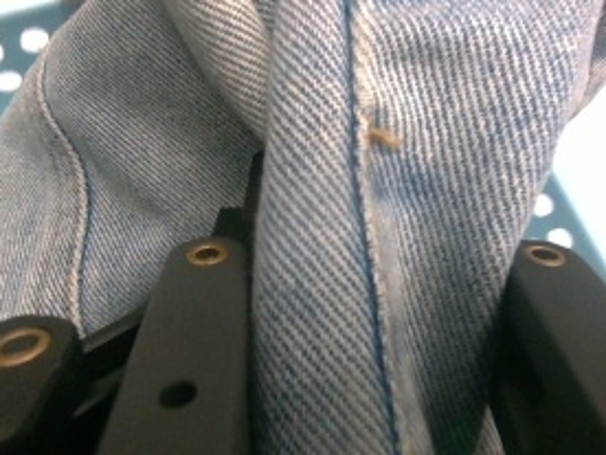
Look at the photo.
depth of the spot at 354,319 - 65 mm
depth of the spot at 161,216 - 97 mm
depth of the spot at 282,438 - 65 mm
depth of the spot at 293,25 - 69 mm
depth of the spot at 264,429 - 65 mm
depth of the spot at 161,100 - 97 mm
